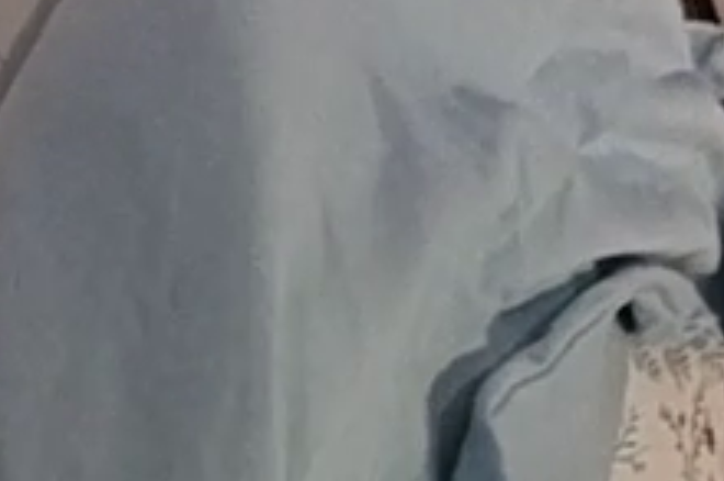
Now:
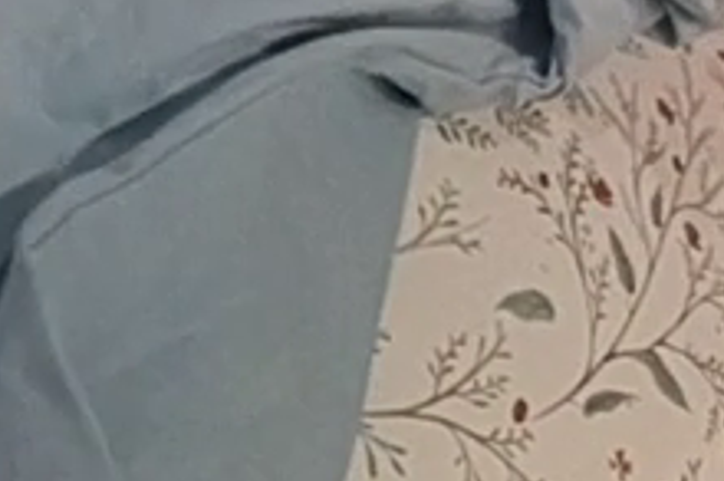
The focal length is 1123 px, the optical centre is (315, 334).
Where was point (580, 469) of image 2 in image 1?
out of view
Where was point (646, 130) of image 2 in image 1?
out of view
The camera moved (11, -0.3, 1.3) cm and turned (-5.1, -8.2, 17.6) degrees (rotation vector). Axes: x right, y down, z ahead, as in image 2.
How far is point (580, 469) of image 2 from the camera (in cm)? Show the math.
Match in image 1: out of view, so can't triangulate
Depth ≈ 31.1 cm
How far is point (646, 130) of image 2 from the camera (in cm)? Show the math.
Match in image 1: out of view, so can't triangulate
Depth ≈ 41.2 cm
